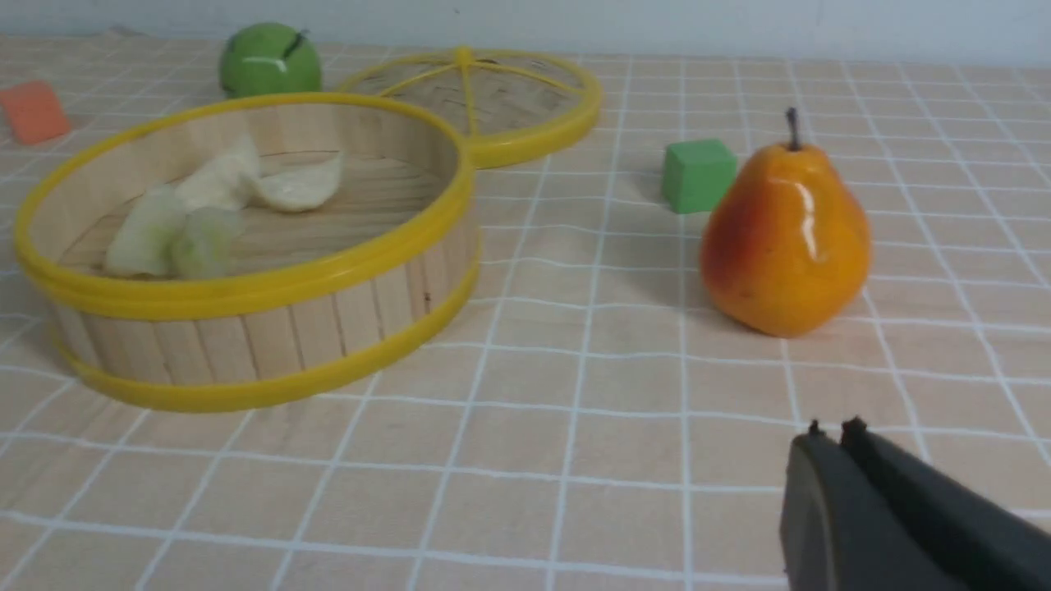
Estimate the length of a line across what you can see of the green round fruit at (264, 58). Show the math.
True size ~ 6.9 cm
Opposite edges: (220, 62), (317, 54)
Size in pixels = sqrt((317 - 220)**2 + (62 - 54)**2) = 97 px
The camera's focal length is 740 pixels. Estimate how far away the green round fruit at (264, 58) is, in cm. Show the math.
Distance = focal length * true size / size in pixels = 740 * 6.9 / 97 = 52.6 cm
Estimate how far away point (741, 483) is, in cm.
29.8
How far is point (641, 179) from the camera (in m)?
0.513
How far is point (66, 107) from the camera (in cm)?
63.3
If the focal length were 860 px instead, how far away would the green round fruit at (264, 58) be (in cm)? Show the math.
Distance = focal length * true size / size in pixels = 860 * 6.9 / 97 = 61.2 cm
